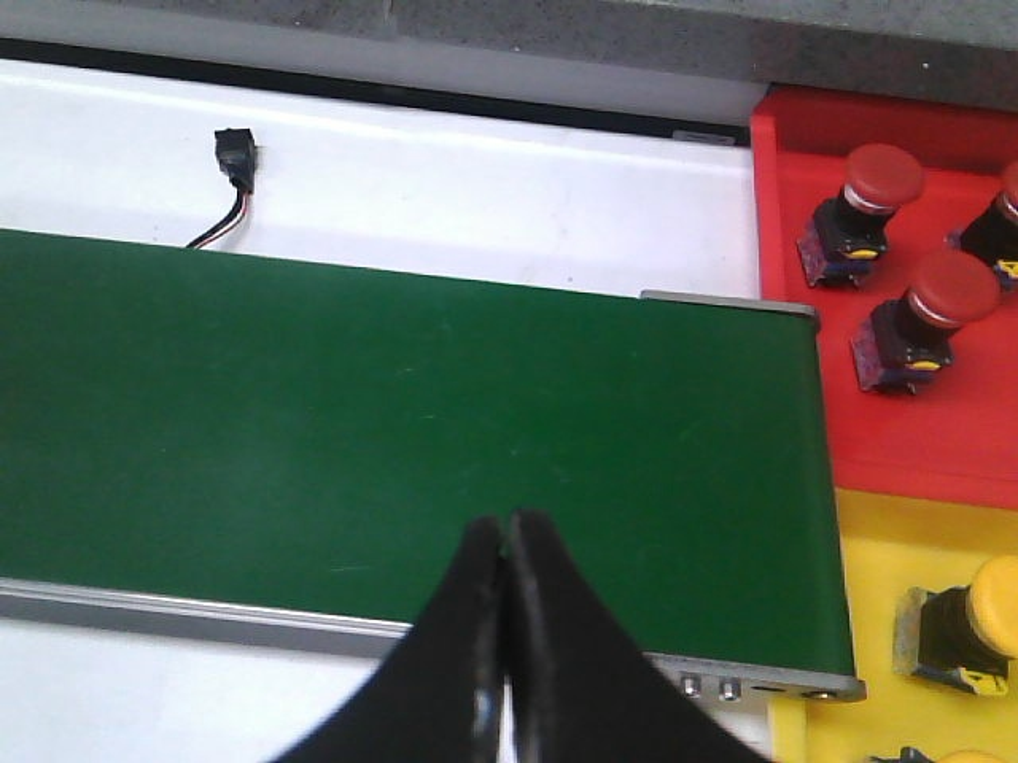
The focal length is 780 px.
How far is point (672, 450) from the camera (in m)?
0.306
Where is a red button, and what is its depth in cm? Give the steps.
Position in the image: (882, 174)
Edge pixels: (847, 175), (923, 175)
Size in pixels = 923 − 847 = 76 px
Real size ≈ 3.5 cm
Distance from the camera = focal length × real size ÷ size in pixels = 780 × 3.5 ÷ 76 = 35.9 cm
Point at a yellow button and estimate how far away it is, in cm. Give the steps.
Position in the image: (994, 584)
Edge pixels: (993, 558), (993, 647)
Size in pixels = 647 − 558 = 89 px
Real size ≈ 3.1 cm
Distance from the camera = focal length × real size ÷ size in pixels = 780 × 3.1 ÷ 89 = 27.2 cm
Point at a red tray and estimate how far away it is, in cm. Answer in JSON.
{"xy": [942, 444], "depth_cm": 38.5}
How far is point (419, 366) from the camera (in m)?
0.319
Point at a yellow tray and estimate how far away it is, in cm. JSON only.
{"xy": [902, 544], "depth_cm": 35.8}
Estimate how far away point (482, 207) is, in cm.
45.2
